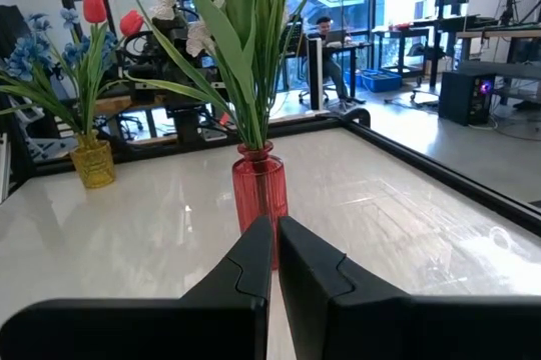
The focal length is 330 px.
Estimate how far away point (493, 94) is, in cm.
313.4
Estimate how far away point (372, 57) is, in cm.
500.6
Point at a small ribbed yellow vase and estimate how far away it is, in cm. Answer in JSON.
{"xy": [91, 155], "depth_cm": 60.7}
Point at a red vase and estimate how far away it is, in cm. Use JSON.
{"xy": [257, 170], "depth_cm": 30.7}
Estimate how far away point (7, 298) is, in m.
0.351
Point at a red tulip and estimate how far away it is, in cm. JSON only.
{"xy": [131, 24], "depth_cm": 56.5}
